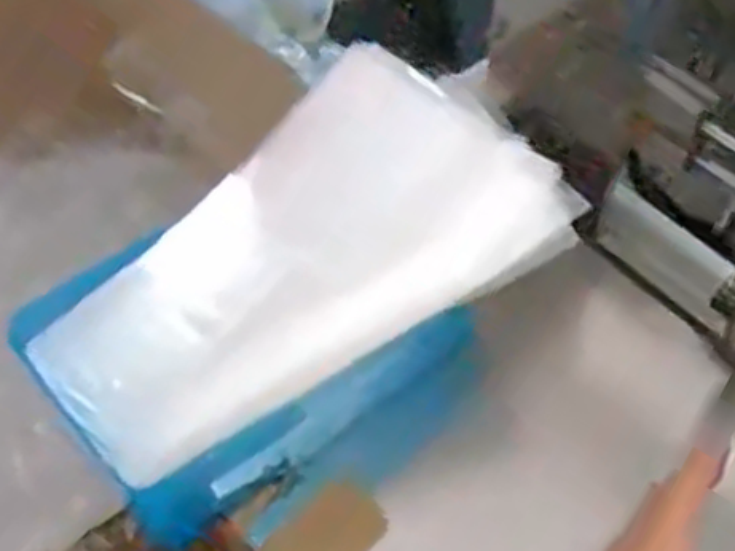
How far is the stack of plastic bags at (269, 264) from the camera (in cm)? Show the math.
Endpoints: (112, 470), (494, 121)
Physical size ≈ 24.5 cm
Size in the image = √((494 − 112)² + (470 − 121)²) = 517 px
Focal length ≈ 1030 px
Distance from the camera = focal length × physical size / size in the image = 1030 × 24.5 / 517 = 48.8 cm
